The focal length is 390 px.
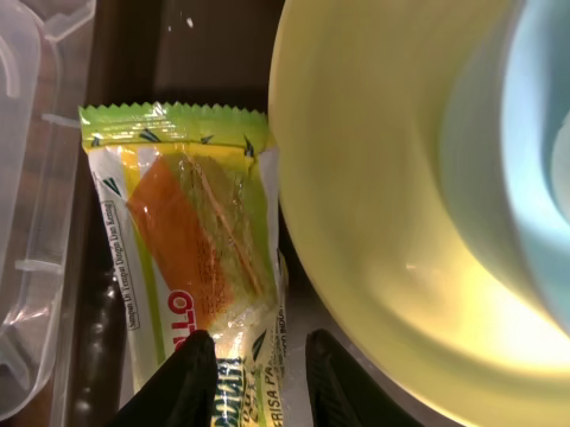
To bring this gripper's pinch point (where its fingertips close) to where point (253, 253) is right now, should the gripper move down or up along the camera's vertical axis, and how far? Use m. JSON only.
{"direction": "up", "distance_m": 0.023}

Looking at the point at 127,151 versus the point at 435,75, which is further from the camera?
the point at 435,75

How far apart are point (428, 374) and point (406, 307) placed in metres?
0.02

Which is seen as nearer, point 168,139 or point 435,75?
point 168,139

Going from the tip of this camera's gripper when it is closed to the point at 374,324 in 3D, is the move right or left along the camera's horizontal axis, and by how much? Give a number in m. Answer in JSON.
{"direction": "right", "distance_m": 0.033}

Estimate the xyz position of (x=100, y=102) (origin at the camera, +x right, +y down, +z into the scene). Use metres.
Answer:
(-0.053, -0.032, 0.106)

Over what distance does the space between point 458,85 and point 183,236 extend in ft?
0.29

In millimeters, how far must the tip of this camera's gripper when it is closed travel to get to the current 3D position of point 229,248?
27

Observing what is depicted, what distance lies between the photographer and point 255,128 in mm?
98

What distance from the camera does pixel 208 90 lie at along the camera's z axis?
0.12 metres

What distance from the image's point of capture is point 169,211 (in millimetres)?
103

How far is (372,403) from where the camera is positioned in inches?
2.37

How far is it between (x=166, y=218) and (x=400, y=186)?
0.07 metres

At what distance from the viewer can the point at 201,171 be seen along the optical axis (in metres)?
0.10

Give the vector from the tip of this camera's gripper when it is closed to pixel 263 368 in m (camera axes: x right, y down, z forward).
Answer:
(0.002, 0.010, 0.013)

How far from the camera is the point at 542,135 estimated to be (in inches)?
4.76

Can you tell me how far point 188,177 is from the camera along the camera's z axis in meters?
0.10

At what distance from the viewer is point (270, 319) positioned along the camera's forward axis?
0.353ft

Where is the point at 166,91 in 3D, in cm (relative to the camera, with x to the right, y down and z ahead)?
(-3.7, -3.8, 11.7)

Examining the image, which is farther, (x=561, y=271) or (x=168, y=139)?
(x=561, y=271)

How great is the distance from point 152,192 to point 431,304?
8.9 cm

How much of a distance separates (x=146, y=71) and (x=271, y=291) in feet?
0.25

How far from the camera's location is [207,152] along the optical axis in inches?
3.92

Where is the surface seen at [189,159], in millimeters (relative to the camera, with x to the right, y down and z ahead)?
(-25, -14, 100)

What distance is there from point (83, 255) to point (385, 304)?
0.09m
